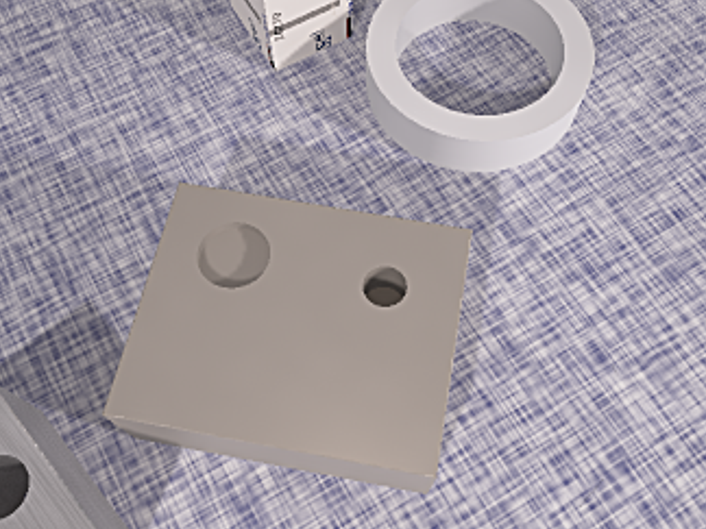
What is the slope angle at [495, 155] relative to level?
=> Roughly 90°
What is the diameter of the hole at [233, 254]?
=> Roughly 2.7 cm
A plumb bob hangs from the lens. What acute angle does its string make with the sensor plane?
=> Roughly 64°
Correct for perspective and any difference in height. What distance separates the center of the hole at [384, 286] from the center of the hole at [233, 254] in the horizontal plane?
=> Roughly 5.8 cm
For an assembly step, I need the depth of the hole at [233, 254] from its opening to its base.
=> Roughly 0.4 cm
